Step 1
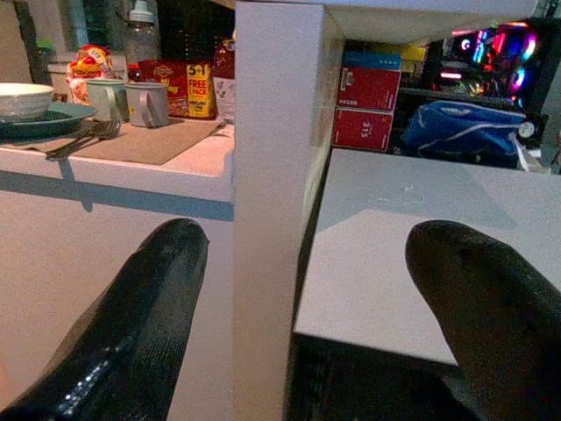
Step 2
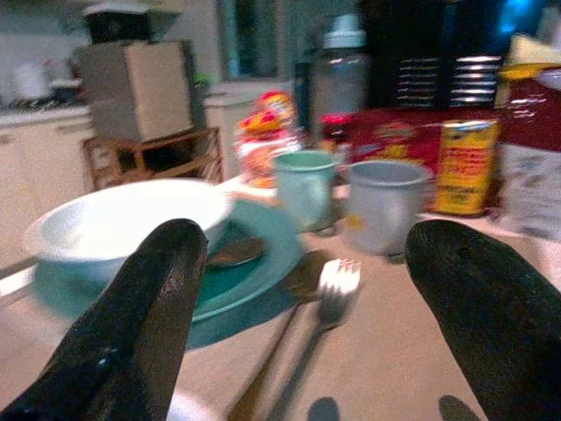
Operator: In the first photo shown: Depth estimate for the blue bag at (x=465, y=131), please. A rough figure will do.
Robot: about 0.86 m
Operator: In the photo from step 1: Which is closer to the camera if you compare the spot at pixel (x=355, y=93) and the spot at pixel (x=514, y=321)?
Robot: the spot at pixel (x=514, y=321)
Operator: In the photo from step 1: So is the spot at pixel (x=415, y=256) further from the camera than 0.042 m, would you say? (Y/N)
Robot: Y
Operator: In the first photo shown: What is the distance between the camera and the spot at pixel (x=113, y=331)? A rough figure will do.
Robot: about 0.06 m
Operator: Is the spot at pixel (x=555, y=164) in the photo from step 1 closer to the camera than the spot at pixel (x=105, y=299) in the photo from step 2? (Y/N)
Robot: N
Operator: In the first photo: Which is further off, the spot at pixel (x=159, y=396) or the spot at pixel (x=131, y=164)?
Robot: the spot at pixel (x=131, y=164)
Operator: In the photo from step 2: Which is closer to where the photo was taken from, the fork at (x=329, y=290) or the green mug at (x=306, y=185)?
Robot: the fork
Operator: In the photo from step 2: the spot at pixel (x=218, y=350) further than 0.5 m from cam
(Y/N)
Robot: N
